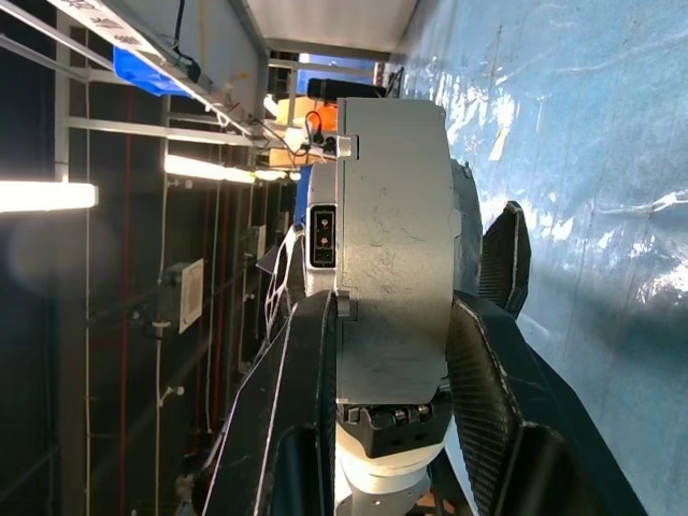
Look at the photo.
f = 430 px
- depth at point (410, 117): 10.5cm.
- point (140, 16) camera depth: 54.4cm.
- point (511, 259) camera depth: 13.6cm.
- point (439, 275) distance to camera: 9.1cm.
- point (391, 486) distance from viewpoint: 21.8cm.
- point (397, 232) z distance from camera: 9.2cm.
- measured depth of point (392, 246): 9.2cm.
